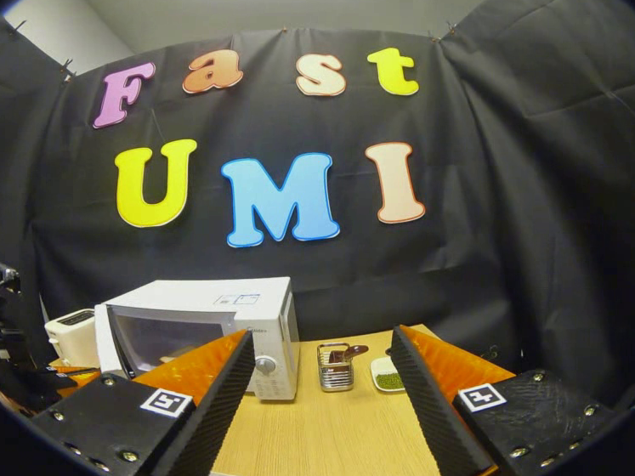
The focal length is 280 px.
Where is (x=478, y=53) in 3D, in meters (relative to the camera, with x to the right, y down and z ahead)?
(0.612, -0.772, 0.669)

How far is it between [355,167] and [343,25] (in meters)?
0.911

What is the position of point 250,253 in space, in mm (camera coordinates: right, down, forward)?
(-204, 56, 813)

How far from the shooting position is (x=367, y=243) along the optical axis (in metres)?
0.844

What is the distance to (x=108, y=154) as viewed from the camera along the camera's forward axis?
0.744m

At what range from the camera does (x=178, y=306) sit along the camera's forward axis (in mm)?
479

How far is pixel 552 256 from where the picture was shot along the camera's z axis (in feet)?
1.912

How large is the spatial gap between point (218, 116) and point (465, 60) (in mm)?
993

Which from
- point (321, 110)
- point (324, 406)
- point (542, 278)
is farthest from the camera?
point (321, 110)

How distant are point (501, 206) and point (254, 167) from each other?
2.730ft

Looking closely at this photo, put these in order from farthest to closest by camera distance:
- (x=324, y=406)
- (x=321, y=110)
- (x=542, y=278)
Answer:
(x=321, y=110)
(x=542, y=278)
(x=324, y=406)

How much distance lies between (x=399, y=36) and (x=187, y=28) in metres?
1.868

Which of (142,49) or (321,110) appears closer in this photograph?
(321,110)

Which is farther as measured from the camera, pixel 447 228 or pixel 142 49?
pixel 142 49

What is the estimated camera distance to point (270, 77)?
81.9 centimetres

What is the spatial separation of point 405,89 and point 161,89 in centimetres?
94.2

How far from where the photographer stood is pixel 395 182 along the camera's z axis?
2.797ft

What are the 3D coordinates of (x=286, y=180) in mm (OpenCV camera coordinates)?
(-98, -201, 825)

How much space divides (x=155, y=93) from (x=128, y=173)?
37.5cm

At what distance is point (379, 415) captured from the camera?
0.393m

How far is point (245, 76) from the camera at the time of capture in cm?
80.9

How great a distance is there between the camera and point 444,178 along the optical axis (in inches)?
33.85

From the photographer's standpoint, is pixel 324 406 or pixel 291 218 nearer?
pixel 324 406
